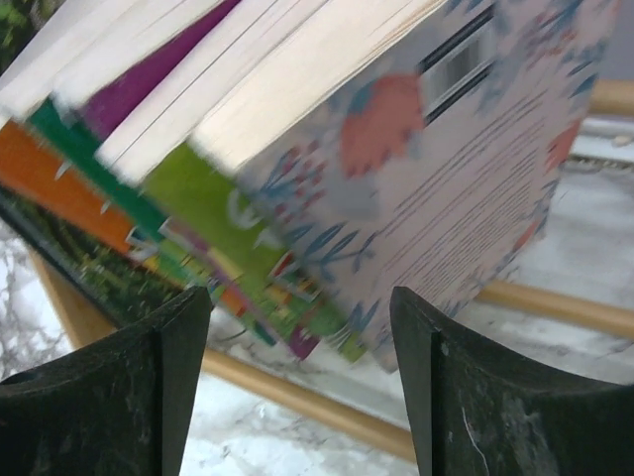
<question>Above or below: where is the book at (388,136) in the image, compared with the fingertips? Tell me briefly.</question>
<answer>The book at (388,136) appears above the fingertips in the image.</answer>
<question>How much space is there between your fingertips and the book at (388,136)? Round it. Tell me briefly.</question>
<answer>Around 6 centimetres, I'd say.</answer>
